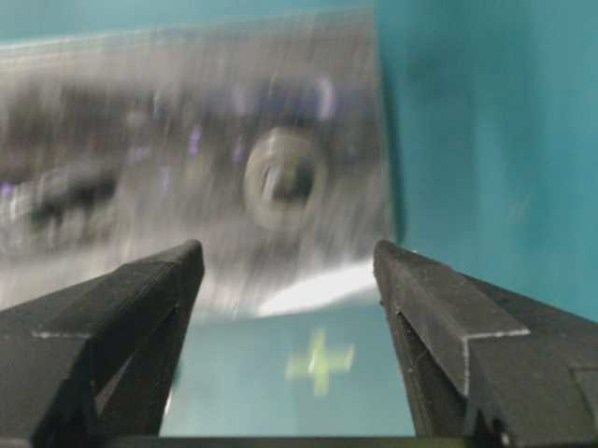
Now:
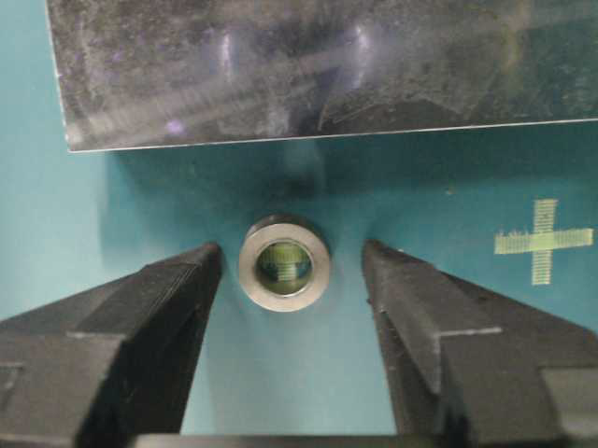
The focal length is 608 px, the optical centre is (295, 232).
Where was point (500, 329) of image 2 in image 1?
on the gripper
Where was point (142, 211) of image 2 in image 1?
hidden
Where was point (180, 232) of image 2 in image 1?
hidden
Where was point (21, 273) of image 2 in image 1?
out of view
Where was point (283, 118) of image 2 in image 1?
hidden
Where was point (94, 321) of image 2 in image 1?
on the gripper
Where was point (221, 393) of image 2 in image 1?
out of view
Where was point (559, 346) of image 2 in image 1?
on the gripper
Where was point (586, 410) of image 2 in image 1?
out of view
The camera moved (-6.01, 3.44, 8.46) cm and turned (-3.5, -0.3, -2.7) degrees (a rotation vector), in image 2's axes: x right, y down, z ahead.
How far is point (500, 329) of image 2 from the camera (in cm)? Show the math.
Same point in image 1: it moves with the camera, so can't triangulate
Depth ~ 9.1 cm
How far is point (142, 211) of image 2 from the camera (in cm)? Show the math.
Same point in image 1: hidden, so can't triangulate
Depth ~ 16.5 cm
